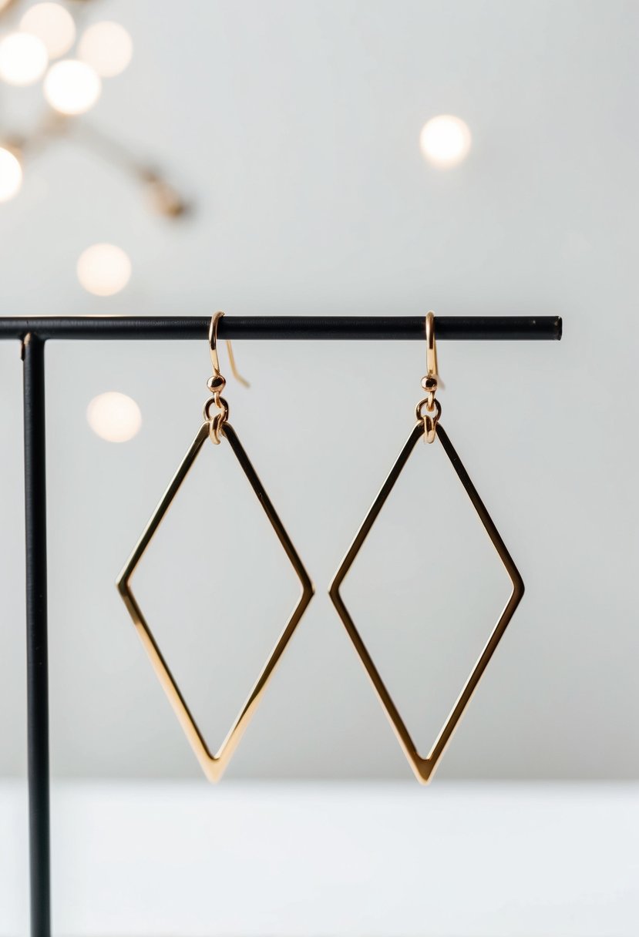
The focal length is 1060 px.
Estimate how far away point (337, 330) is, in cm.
14.1
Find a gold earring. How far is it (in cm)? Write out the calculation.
Pixel: (430, 436)
Edge pixels: (422, 780), (430, 312)
Size in the image = √((430 - 422)² + (780 - 312)²) = 468 px
True size ≈ 6.2 cm
Distance = focal length × true size / size in the image = 1060 × 6.2 / 468 = 14.0 cm
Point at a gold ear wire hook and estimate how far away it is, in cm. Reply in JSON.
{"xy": [229, 350], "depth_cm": 14.9}
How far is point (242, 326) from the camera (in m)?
0.14
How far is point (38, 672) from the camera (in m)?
0.14
